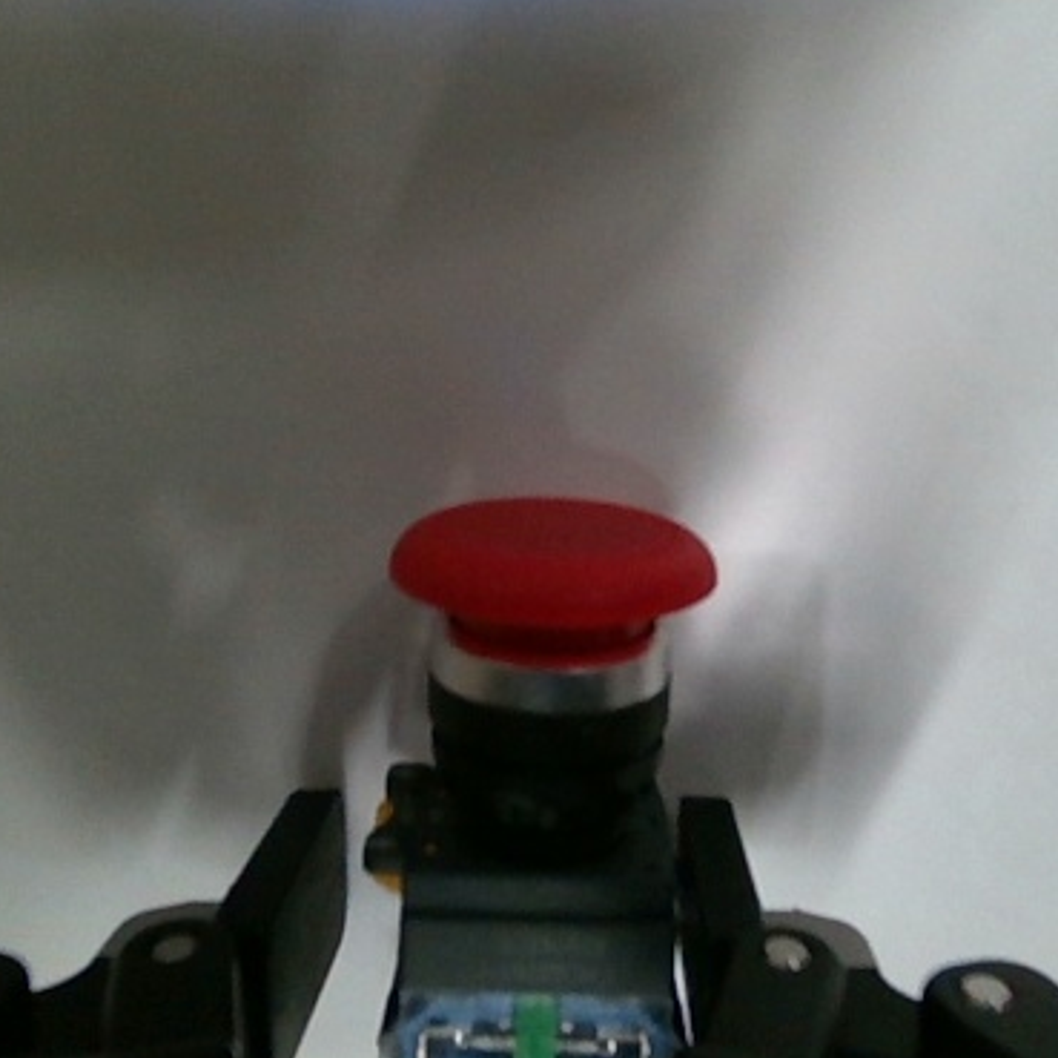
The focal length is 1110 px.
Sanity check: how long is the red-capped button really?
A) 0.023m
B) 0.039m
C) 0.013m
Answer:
B
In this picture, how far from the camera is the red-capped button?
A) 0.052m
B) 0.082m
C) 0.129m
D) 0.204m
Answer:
C
